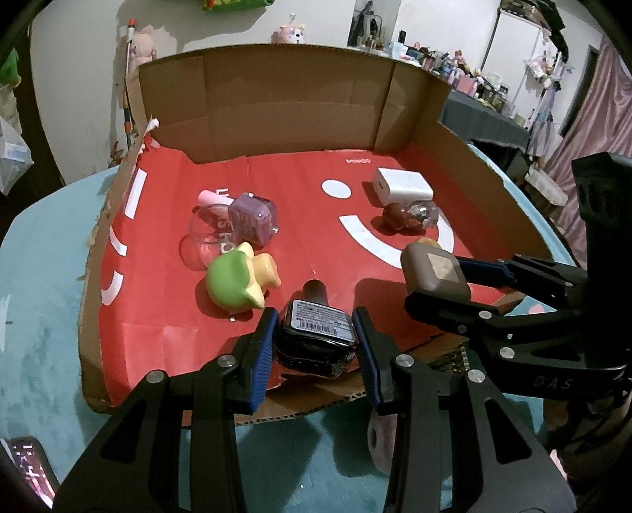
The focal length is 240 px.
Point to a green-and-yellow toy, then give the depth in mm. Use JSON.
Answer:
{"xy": [237, 282], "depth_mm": 141}

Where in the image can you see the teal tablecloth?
[40, 276]

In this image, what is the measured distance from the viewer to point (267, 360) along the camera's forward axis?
89 mm

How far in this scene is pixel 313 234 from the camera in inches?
8.31

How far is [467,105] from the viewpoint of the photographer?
0.784 meters

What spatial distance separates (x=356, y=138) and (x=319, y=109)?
2.75 inches

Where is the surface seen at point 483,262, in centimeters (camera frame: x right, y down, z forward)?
(12.7, 0.8, 15.1)

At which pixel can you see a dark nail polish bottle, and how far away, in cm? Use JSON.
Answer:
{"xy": [316, 336], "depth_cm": 9.5}

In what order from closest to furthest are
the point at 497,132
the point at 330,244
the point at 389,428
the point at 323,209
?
the point at 389,428 → the point at 330,244 → the point at 323,209 → the point at 497,132

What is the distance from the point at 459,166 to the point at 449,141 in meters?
0.036

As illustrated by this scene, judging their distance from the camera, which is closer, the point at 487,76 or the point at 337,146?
the point at 337,146

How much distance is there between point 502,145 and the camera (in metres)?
1.104

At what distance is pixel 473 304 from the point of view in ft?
0.339

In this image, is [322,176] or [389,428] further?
[322,176]

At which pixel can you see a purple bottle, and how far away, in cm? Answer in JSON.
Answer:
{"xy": [253, 217], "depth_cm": 17.4}

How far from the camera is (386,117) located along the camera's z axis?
0.277 metres

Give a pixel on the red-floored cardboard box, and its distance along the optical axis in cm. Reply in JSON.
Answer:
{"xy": [300, 95], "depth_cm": 22.9}

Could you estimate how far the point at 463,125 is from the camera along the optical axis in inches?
34.25

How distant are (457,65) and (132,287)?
197.0 centimetres

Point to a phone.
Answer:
(28,466)

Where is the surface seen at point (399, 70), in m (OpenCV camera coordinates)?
(0.103, -0.221, 0.222)

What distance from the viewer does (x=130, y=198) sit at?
0.158 m

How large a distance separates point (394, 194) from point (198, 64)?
24.0cm
